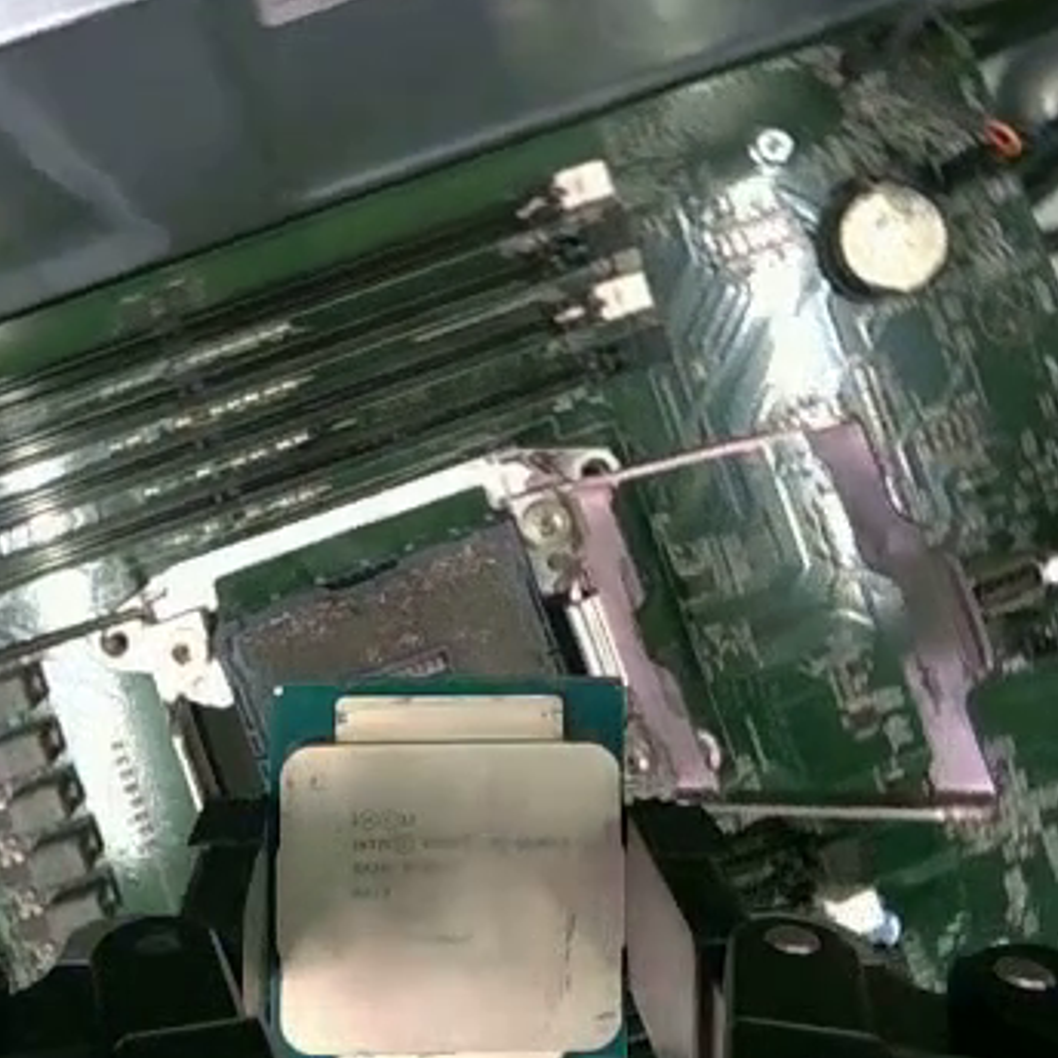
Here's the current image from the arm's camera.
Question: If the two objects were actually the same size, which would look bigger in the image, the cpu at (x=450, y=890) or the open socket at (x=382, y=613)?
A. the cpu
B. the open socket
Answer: A

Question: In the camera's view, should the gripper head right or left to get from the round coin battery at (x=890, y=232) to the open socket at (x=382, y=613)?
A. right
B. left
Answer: B

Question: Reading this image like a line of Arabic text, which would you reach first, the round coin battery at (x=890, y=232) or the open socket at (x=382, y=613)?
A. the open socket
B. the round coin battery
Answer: B

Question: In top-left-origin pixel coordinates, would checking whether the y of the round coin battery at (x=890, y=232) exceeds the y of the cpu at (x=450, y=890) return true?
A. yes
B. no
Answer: B

